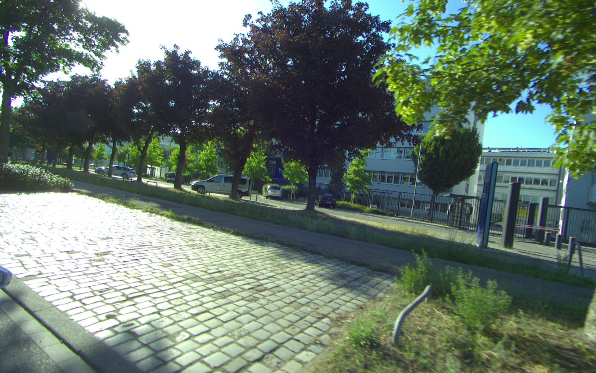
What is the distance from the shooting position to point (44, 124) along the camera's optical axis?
37994mm

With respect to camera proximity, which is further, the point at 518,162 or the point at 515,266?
the point at 518,162

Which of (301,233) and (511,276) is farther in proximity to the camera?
(301,233)

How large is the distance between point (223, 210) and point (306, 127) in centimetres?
576

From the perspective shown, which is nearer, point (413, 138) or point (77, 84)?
point (413, 138)

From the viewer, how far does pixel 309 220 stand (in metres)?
12.1

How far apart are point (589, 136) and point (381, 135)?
1042cm

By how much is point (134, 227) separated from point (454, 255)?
8.39 meters

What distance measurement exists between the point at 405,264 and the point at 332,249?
5.53 feet

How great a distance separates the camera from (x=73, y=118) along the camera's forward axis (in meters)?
33.0

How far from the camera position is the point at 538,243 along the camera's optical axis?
18819 mm

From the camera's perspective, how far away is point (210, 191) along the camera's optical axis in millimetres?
24726

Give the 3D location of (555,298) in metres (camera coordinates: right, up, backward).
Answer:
(4.33, -1.69, -5.17)

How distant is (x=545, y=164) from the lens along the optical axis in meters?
65.9

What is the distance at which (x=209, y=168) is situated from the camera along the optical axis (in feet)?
150

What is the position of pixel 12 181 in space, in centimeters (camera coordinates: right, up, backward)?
(-1158, 54, -1236)

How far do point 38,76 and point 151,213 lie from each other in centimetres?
1011

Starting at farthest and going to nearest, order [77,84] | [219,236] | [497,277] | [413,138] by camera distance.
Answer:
[77,84] > [413,138] > [219,236] > [497,277]

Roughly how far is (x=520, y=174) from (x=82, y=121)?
76165 mm

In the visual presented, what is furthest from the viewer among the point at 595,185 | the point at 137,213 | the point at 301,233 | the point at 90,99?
the point at 595,185

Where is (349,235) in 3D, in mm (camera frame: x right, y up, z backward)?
(1592, -1241, -9700)

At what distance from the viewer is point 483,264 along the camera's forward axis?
7.84 meters

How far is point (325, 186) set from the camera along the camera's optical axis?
5350cm
